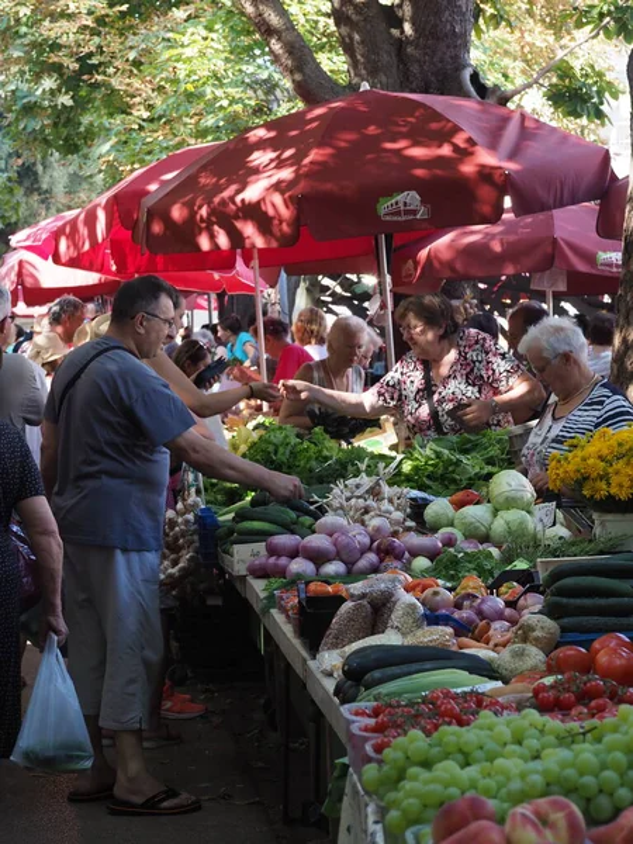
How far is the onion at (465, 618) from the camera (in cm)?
494.9
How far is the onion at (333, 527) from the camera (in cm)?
672.7
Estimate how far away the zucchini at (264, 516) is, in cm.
736.3
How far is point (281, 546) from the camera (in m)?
6.586
